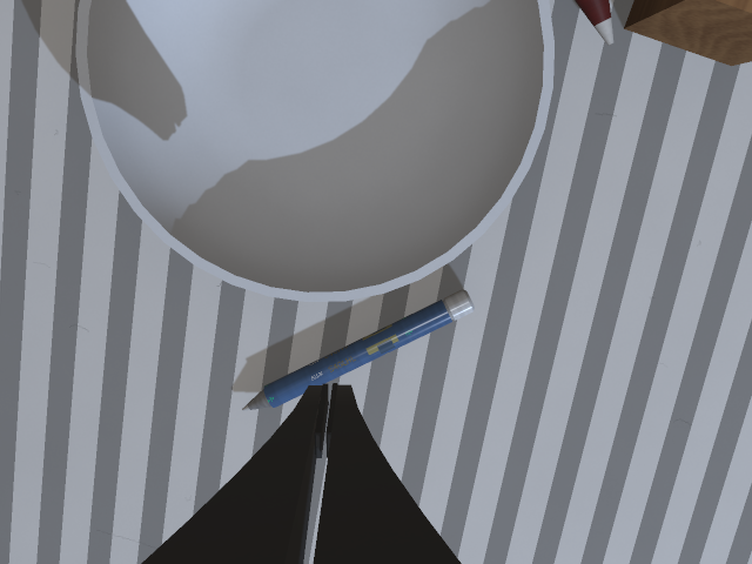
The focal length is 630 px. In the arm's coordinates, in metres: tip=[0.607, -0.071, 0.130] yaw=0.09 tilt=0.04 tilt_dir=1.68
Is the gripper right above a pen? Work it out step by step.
Pen: at (363, 350)
Going straight down, the gripper lands at: (340, 329)
Error right in the picture: about 0.009 m
Error up in the picture: about -0.005 m
Picture right, in the arm's axes = (cos(yaw), sin(yaw)) = (cos(0.09), sin(0.09)) = (0.996, 0.090)
Picture up, in the arm's axes = (-sin(yaw), cos(yaw)) = (-0.090, 0.996)
Move = error right * picture right + error up * picture up = 0.009 * (0.996, 0.090) + (-0.005) * (-0.090, 0.996) = (0.009, -0.004) m
New position = tip + move = (0.607, -0.071) + (0.009, -0.004) = (0.616, -0.075) m
Length of the move = sqrt(0.009^2 + (-0.004)^2) = 0.010 m
Lined up (within 0.02 m)? 0.010 < 0.02, so yes
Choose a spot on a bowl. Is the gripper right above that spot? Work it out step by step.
Bowl: at (316, 131)
Going straight down, the gripper lands at: (340, 329)
Error right in the picture: about -0.005 m
Error up in the picture: about 0.068 m
Picture right, in the arm's axes = (cos(yaw), sin(yaw)) = (cos(0.09), sin(0.09)) = (0.996, 0.090)
Picture up, in the arm's axes = (-sin(yaw), cos(yaw)) = (-0.090, 0.996)
Move = error right * picture right + error up * picture up = -0.005 * (0.996, 0.090) + 0.068 * (-0.090, 0.996) = (-0.011, 0.067) m
New position = tip + move = (0.607, -0.071) + (-0.011, 0.067) = (0.596, -0.004) m
Length of the move = sqrt((-0.011)^2 + 0.067^2) = 0.068 m
Lined up (within 0.02 m)? 0.068 >= 0.02, so no
